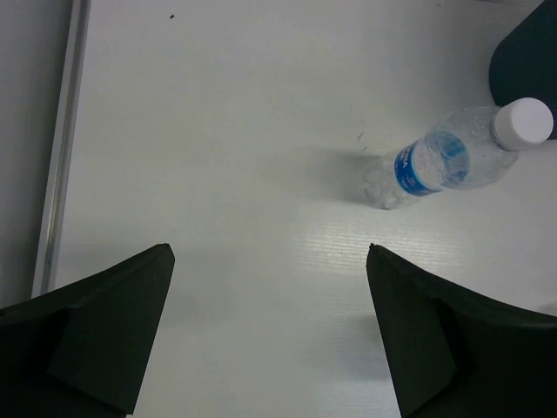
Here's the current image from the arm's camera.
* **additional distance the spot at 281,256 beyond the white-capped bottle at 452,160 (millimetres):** 143
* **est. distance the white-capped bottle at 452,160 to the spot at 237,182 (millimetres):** 239
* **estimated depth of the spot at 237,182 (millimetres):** 412
